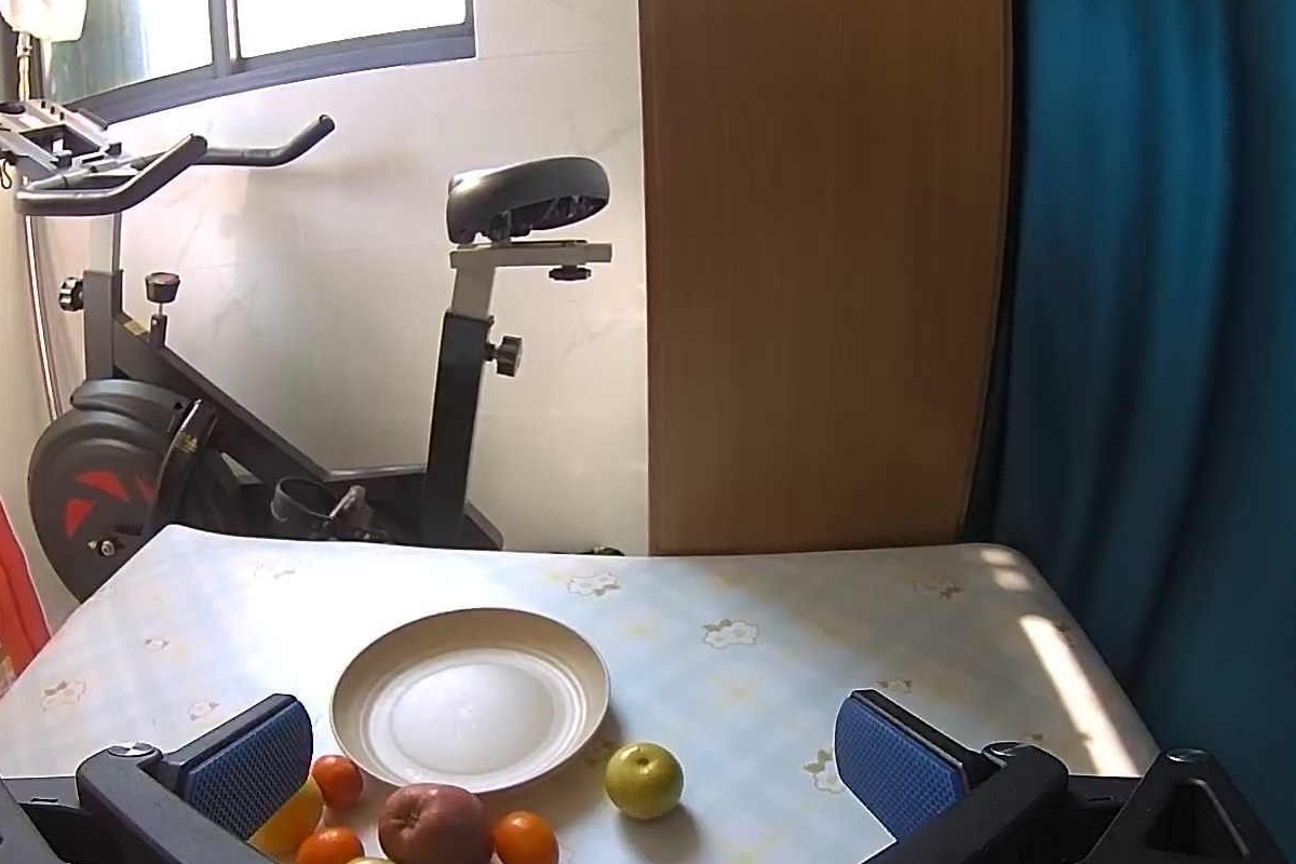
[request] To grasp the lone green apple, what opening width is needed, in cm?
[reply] The lone green apple is roughly 4.8 cm across.
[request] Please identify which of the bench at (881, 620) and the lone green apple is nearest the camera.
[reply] Depth-wise, of the bench and the lone green apple, the nearer is the lone green apple.
